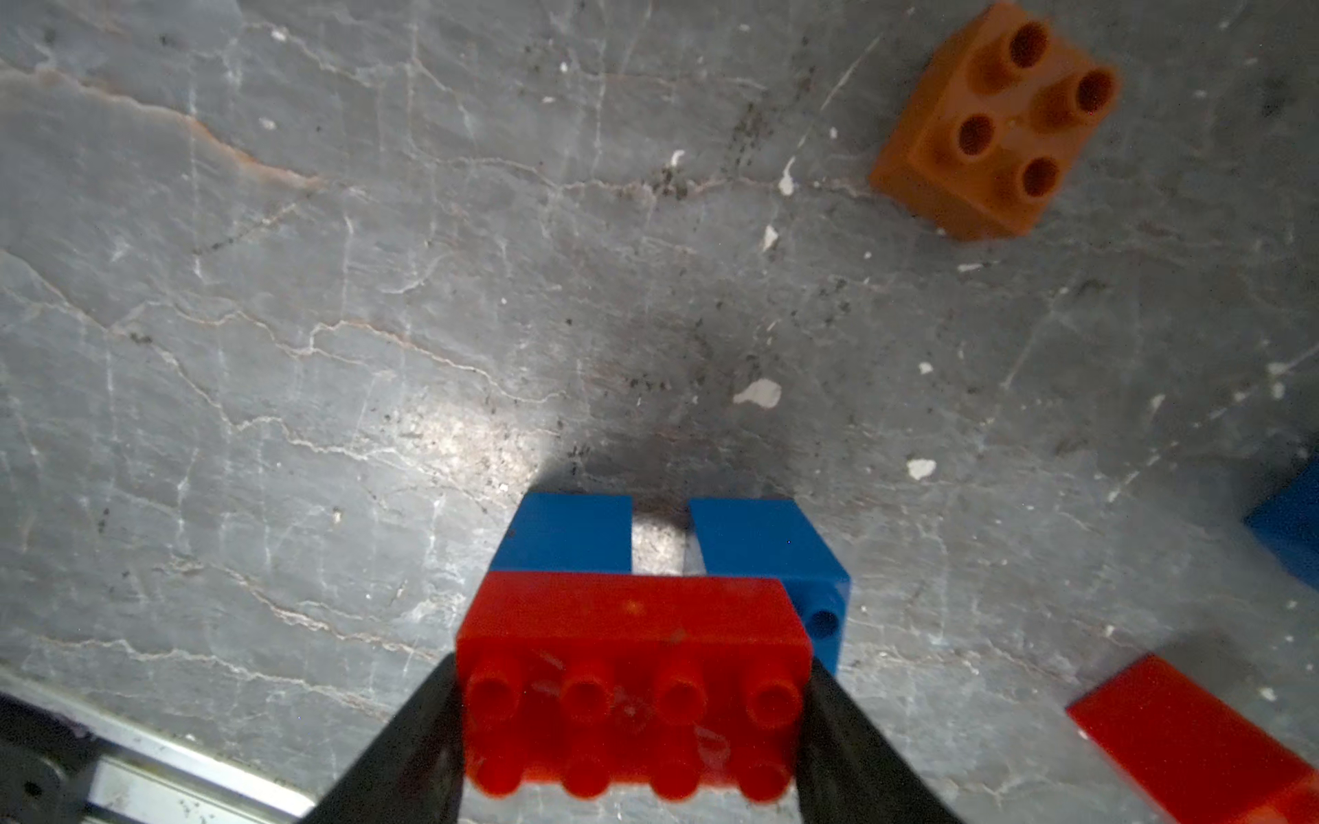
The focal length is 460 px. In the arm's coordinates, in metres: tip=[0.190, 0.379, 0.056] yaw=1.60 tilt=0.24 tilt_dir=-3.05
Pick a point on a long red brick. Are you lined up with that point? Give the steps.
Long red brick: pixel (630, 621)
Spot straight below the gripper: (638, 676)
Offset right in the image ≈ -0.002 m
Offset up in the image ≈ 0.017 m
Image right, in the arm's axes = (cos(yaw), sin(yaw)) = (cos(1.60), sin(1.60)) = (-0.029, 1.000)
Image up, in the arm's axes = (-sin(yaw), cos(yaw)) = (-1.000, -0.029)
Move = offset right × image right + offset up × image up = -0.002 × (-0.029, 1.000) + 0.017 × (-1.000, -0.029) = (-0.017, -0.002) m
Goal = tip + move = (0.190, 0.379) + (-0.017, -0.002) = (0.173, 0.377) m
Length of the move = √((-0.017)² + (-0.002)²) = 0.017 m
Lined up (within 0.02 m)? 0.017 < 0.02, so yes
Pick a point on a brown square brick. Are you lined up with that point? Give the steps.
Brown square brick: pixel (999, 120)
Spot straight below the gripper: (638, 676)
Offset right in the image ≈ 0.071 m
Offset up in the image ≈ 0.104 m
Image right, in the arm's axes = (cos(yaw), sin(yaw)) = (cos(1.60), sin(1.60)) = (-0.029, 1.000)
Image up, in the arm's axes = (-sin(yaw), cos(yaw)) = (-1.000, -0.029)
Move = offset right × image right + offset up × image up = 0.071 × (-0.029, 1.000) + 0.104 × (-1.000, -0.029) = (-0.106, 0.068) m
Goal = tip + move = (0.190, 0.379) + (-0.106, 0.068) = (0.084, 0.447) m
Length of the move = √((-0.106)² + 0.068²) = 0.126 m
Lined up (within 0.02 m)? 0.126 ≥ 0.02, so no
